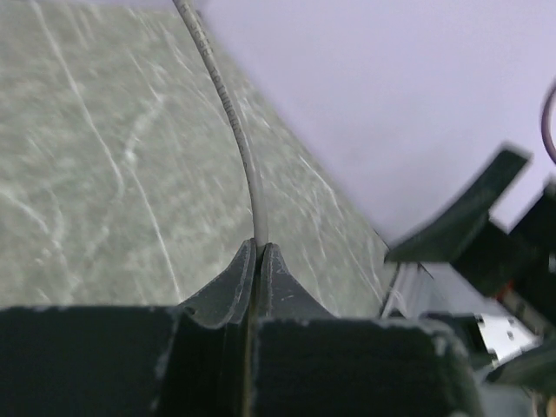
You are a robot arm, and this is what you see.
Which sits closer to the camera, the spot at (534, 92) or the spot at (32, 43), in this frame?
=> The spot at (32, 43) sits closer.
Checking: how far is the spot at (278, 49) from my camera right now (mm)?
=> Estimated at 713mm.
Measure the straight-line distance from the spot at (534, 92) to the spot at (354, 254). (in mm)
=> approx 393mm
